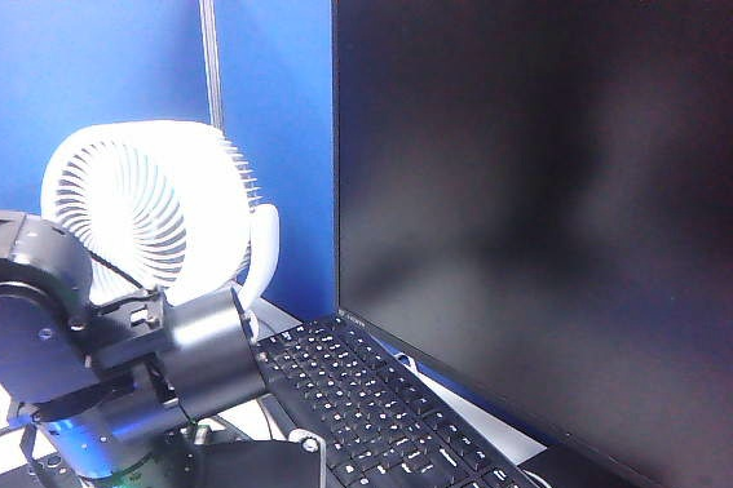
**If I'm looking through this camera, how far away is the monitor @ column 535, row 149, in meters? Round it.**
0.34 meters.

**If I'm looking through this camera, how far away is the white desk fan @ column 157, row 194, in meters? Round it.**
0.58 meters.

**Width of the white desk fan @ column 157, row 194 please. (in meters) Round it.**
0.25 meters.

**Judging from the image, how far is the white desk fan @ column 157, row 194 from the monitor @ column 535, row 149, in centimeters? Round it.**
37 centimeters.

